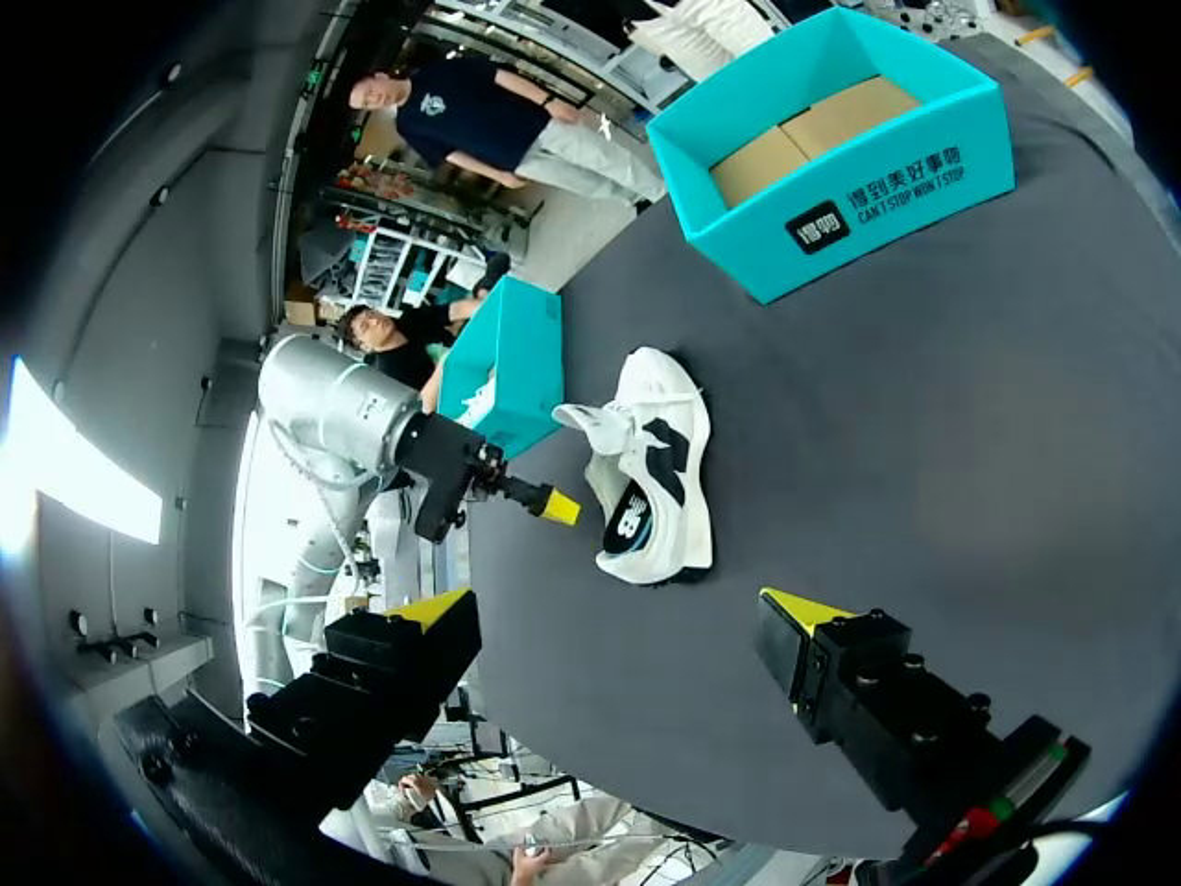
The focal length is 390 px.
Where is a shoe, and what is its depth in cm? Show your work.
Position in the image: (656, 471)
Edges: (591, 483), (705, 451)
Size in pixels = √((705 − 591)² + (483 − 451)²) = 118 px
Real size ≈ 13.5 cm
Distance = focal length × real size / size in pixels = 390 × 13.5 / 118 = 44.6 cm
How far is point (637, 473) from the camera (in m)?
0.391
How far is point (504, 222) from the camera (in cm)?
306.2
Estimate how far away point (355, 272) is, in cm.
282.8
